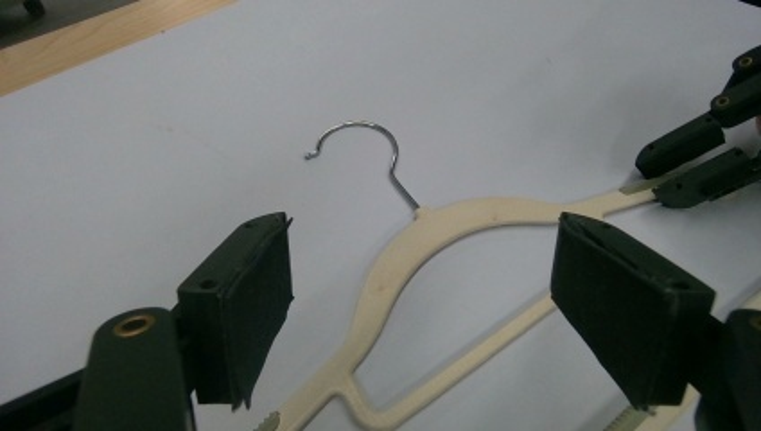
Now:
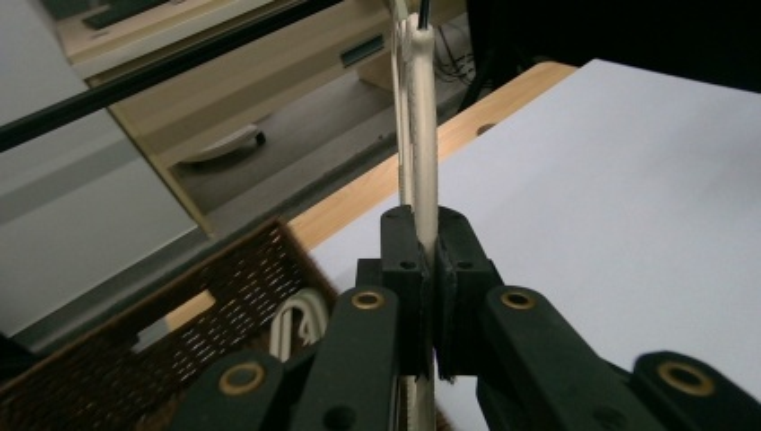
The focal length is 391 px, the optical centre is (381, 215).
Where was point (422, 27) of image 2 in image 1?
out of view
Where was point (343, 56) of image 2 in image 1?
out of view
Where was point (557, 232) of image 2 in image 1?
[368, 176]
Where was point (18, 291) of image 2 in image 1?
out of view
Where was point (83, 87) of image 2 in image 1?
out of view
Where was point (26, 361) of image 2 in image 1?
out of view
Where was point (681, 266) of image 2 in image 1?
hidden
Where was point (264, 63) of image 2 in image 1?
out of view
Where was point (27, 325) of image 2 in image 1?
out of view
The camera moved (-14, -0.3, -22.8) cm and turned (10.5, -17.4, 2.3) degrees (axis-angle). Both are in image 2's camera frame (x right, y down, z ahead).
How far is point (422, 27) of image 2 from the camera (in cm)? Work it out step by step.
Same point in image 1: out of view, so can't triangulate
Depth: about 8.7 cm
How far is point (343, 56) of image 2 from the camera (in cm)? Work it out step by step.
Same point in image 1: out of view, so can't triangulate
Depth: about 154.2 cm
